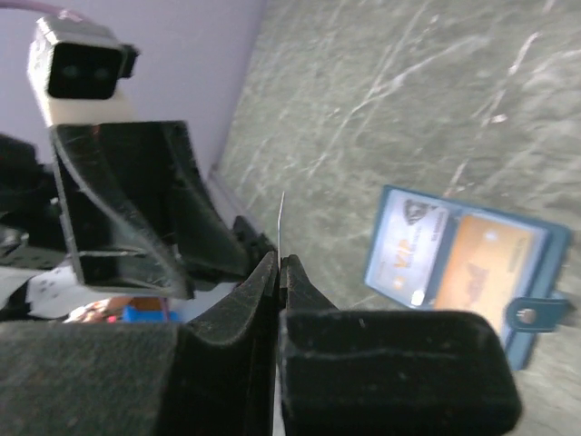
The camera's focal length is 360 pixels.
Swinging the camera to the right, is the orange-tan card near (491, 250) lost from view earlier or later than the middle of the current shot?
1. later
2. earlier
1.
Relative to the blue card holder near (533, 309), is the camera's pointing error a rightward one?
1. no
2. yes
1.
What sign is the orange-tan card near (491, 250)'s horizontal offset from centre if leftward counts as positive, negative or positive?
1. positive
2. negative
2.
